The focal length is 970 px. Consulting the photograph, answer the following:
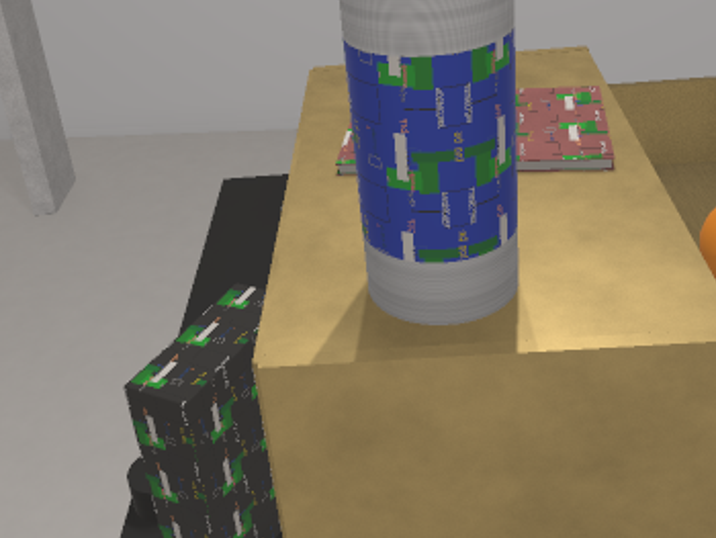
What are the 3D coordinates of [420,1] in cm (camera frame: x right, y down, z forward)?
(2.9, -12.3, 43.9)

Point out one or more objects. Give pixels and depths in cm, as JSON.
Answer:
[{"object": "bottle", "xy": [428, 27], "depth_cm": 44.5}, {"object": "box", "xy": [207, 446], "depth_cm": 77.4}]

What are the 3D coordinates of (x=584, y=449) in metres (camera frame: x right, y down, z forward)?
(0.124, 0.098, 0.541)

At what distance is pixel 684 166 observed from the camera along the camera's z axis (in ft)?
2.987

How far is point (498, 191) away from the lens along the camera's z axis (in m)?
0.504

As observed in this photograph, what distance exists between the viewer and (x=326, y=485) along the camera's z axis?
560 millimetres

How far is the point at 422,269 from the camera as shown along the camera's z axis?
518 millimetres

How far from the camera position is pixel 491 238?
51.5cm

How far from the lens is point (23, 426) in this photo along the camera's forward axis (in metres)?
2.492

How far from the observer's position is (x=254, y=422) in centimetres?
83.1

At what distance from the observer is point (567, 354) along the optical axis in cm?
50.7
